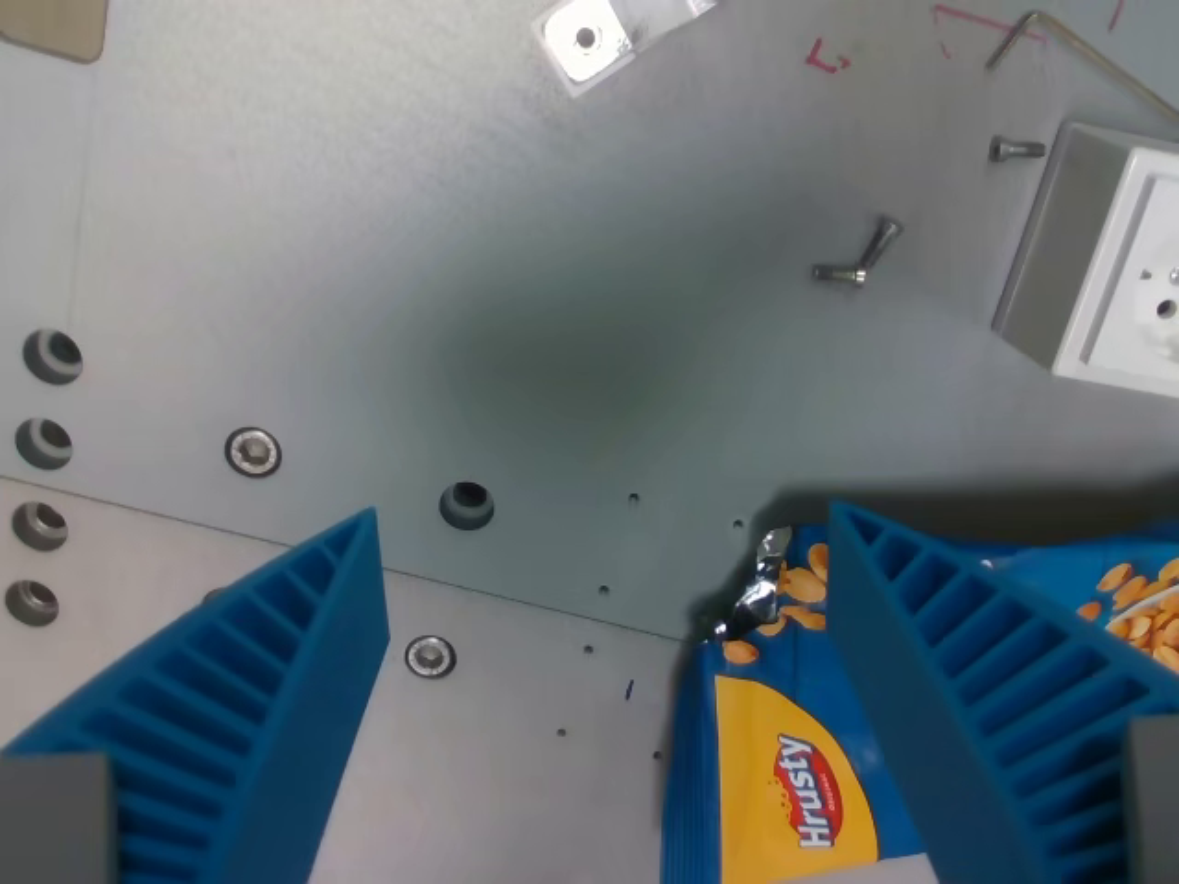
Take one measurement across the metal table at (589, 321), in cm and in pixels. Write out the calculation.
Real span ≈ 17.3 cm
Endpoints: (589, 93), (589, 616)
Apparent span = 616 - 93 = 523 px
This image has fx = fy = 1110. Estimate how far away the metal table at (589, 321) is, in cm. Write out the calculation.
Distance = focal length · real span / apparent span = 1110 · 17.3 / 523 = 36.7 cm
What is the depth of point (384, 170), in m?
0.325
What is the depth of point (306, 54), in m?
0.312
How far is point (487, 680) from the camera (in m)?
0.401
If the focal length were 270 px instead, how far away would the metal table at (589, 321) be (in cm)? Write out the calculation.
Distance = focal length · real span / apparent span = 270 · 17.3 / 523 = 8.9 cm
